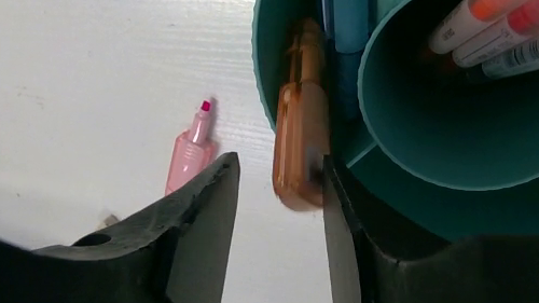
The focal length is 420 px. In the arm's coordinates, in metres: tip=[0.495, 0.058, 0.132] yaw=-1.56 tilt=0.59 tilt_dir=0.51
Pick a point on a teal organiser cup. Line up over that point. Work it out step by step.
Teal organiser cup: pixel (534, 163)
Where the gripper would land: (326, 101)
Offset right in the image ≈ 0.078 m
Offset up in the image ≈ 0.014 m, after correcting for the viewing angle (in raw pixels, the point is below the landing spot)
Image right, in the arm's axes = (cos(yaw), sin(yaw)) = (cos(-1.56), sin(-1.56)) = (0.011, -1.000)
Image up, in the arm's axes = (-sin(yaw), cos(yaw)) = (1.000, 0.011)
Move = offset right × image right + offset up × image up = 0.078 × (0.011, -1.000) + 0.014 × (1.000, 0.011) = (0.015, -0.078) m
New position = tip + move = (0.495, 0.058) + (0.015, -0.078) = (0.510, -0.020) m
Distance to move = √(0.015² + (-0.078)²) = 0.079 m
Lined up already (within 0.02 m)? 0.079 ≥ 0.02, so no
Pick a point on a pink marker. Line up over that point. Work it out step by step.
Pink marker: pixel (193, 150)
Where the gripper would land: (326, 101)
Offset right in the image ≈ -0.102 m
Offset up in the image ≈ -0.058 m
Image right, in the arm's axes = (cos(yaw), sin(yaw)) = (cos(-1.56), sin(-1.56)) = (0.011, -1.000)
Image up, in the arm's axes = (-sin(yaw), cos(yaw)) = (1.000, 0.011)
Move = offset right × image right + offset up × image up = -0.102 × (0.011, -1.000) + (-0.058) × (1.000, 0.011) = (-0.059, 0.101) m
New position = tip + move = (0.495, 0.058) + (-0.059, 0.101) = (0.436, 0.159) m
Distance to move = √((-0.059)² + 0.101²) = 0.117 m
Lined up already (within 0.02 m)? 0.117 ≥ 0.02, so no
